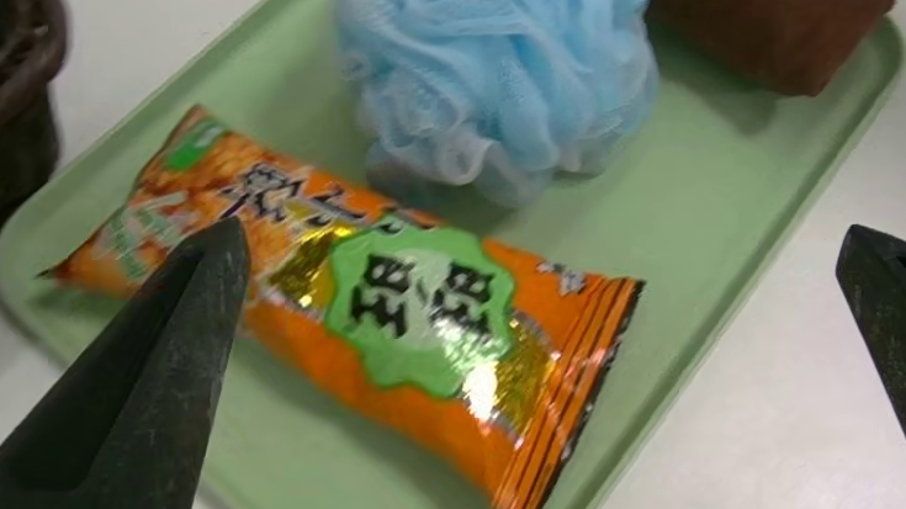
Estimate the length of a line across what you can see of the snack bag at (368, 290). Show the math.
Actual size ~ 19.9 cm
Edges: (142, 172), (591, 407)
Size in pixels = sqrt((591 - 142)**2 + (407 - 172)**2) = 507 px
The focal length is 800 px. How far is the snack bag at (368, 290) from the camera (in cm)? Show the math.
Depth = focal length * actual size / size in pixels = 800 * 19.9 / 507 = 31.4 cm
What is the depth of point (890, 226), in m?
0.370
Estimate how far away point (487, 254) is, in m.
0.311
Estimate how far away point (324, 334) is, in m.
0.294
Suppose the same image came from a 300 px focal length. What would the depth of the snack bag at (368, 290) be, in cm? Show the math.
Depth = focal length * actual size / size in pixels = 300 * 19.9 / 507 = 11.8 cm
